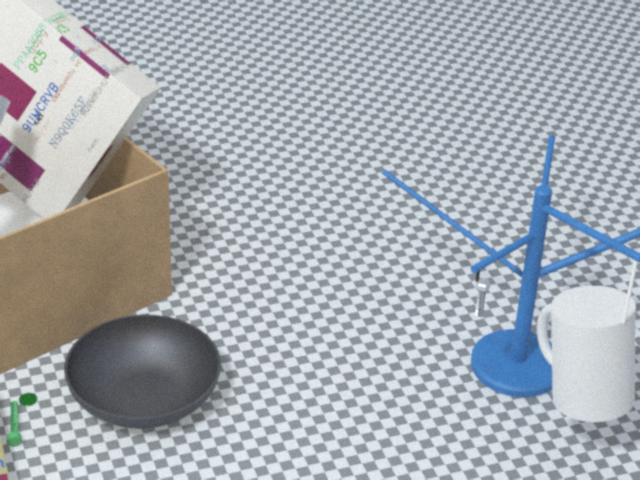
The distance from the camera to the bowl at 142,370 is 161 cm.
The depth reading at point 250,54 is 215 cm.
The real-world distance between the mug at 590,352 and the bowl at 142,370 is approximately 48 cm.
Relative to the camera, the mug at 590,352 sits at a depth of 143 cm.
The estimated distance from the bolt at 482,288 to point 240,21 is 86 cm.
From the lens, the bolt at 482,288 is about 150 cm away.
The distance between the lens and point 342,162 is 195 cm.
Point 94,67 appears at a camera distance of 159 cm.
